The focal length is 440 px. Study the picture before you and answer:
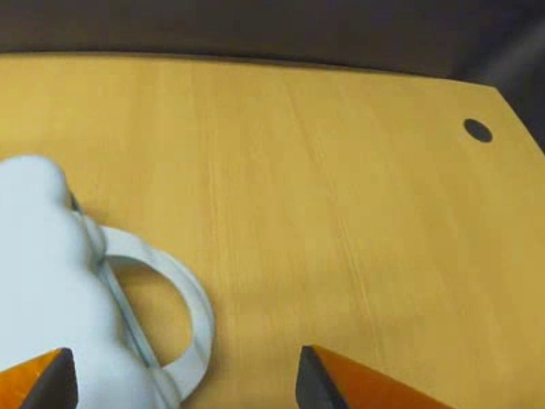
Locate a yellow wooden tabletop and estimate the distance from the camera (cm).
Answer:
(359,228), 47.5 cm

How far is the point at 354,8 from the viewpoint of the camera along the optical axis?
0.572 metres

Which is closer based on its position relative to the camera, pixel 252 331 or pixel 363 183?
pixel 252 331

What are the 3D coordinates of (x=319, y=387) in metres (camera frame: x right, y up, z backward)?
(0.017, -0.065, -0.125)

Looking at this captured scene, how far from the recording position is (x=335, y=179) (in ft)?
1.694

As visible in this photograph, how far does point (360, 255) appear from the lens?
45.1 cm

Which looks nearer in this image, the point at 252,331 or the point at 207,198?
the point at 252,331

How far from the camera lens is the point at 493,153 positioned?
642 millimetres

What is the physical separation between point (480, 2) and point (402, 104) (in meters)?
0.241

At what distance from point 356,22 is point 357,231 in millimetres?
360

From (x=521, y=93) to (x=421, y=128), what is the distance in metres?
0.332

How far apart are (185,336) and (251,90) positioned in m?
0.395

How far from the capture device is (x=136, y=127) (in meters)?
0.496

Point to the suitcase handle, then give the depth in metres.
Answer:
(172,311), 0.363 metres

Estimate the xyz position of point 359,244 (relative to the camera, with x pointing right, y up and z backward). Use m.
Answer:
(0.094, -0.049, -0.461)

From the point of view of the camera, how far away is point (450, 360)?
392mm

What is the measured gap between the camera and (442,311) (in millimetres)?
428

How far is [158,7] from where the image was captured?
20.33 inches

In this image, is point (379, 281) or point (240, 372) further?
point (379, 281)
